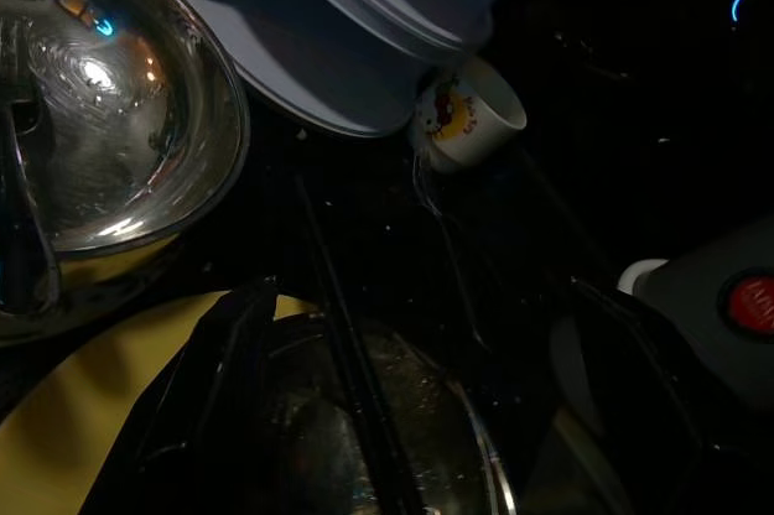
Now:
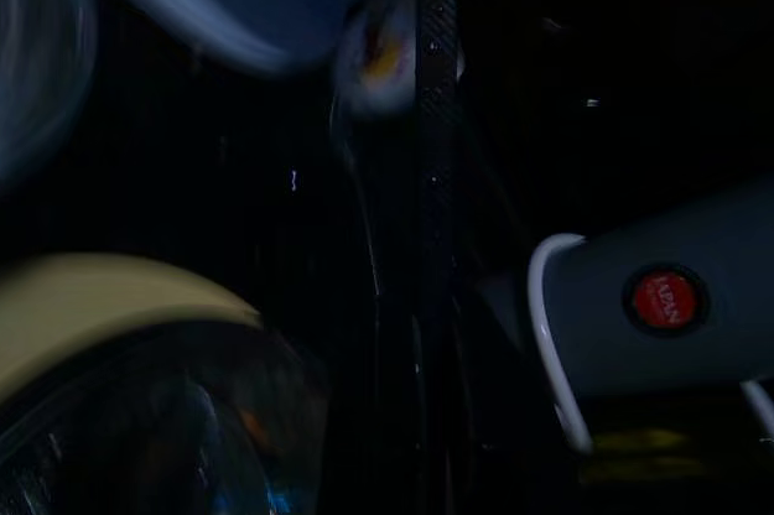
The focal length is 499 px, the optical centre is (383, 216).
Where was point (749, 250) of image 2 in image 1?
out of view
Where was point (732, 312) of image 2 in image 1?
out of view
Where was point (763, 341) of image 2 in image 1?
out of view
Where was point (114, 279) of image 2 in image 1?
hidden
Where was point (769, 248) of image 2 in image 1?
out of view
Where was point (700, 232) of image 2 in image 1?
out of view
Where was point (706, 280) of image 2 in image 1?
out of view
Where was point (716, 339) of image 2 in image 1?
out of view
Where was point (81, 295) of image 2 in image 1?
hidden
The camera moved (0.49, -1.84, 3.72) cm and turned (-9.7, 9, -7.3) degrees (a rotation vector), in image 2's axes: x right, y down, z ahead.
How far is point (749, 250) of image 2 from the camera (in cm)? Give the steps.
Match in image 1: out of view, so can't triangulate
Depth ≈ 27.1 cm
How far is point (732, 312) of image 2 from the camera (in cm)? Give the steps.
Match in image 1: out of view, so can't triangulate
Depth ≈ 27.2 cm
